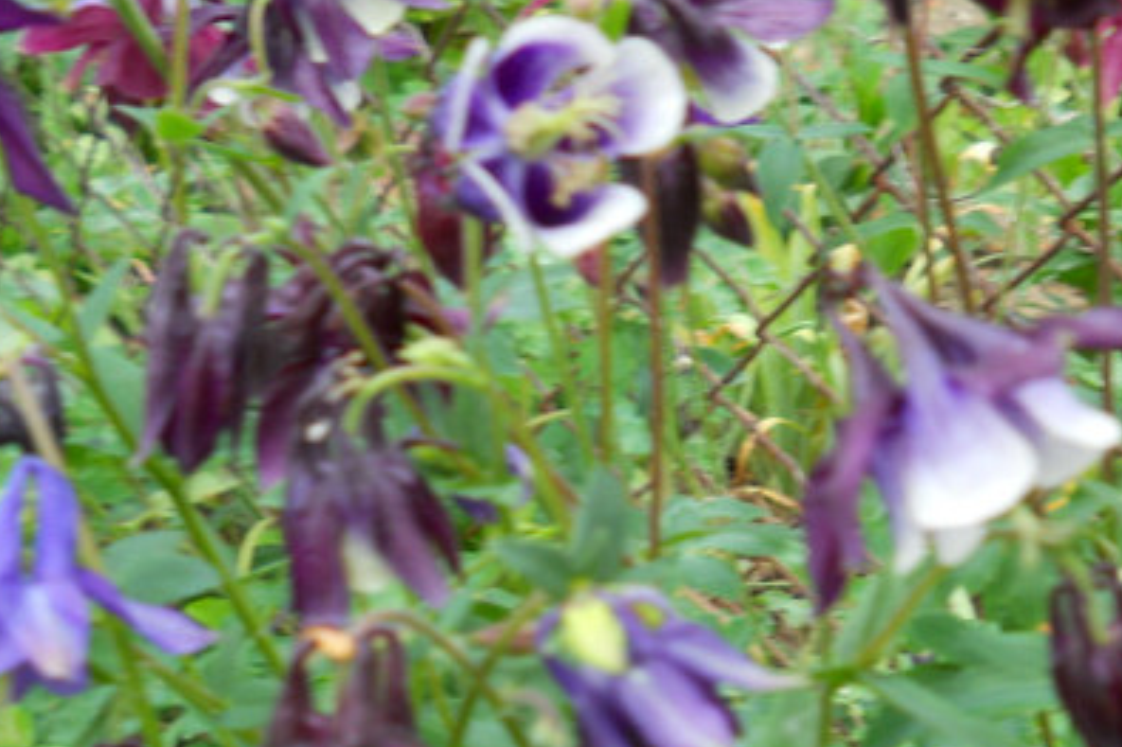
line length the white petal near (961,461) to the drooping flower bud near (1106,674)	4 cm
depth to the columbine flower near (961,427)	41 cm
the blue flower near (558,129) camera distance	44 cm
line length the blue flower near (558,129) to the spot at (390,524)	7 cm
